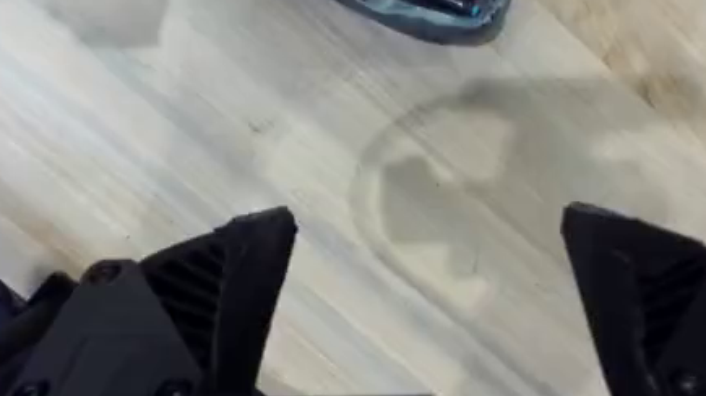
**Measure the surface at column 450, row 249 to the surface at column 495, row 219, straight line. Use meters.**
Around 0.043 metres, point to point.

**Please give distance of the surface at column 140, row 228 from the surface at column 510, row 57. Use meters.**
~0.321 metres

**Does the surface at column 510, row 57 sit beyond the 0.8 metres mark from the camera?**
No.

